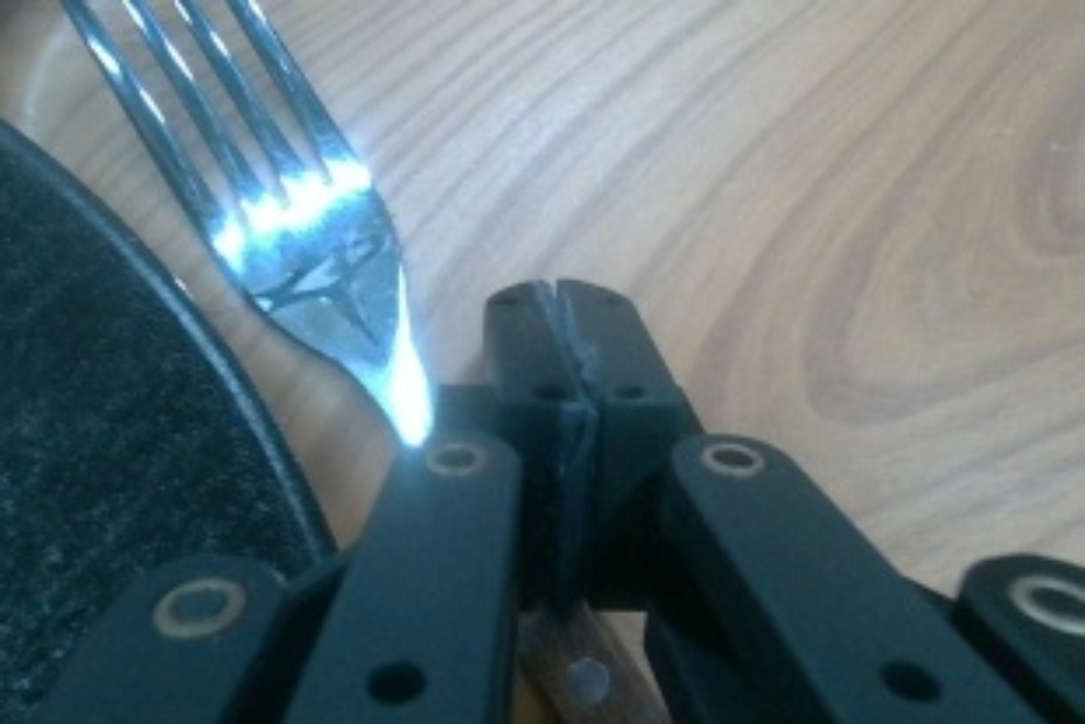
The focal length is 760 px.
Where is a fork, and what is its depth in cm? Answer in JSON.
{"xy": [295, 232], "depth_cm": 10.4}
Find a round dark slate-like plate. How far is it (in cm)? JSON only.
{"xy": [19, 438], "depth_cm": 8.7}
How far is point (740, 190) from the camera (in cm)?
11.5
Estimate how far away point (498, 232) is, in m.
0.11
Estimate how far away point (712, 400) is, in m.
0.11
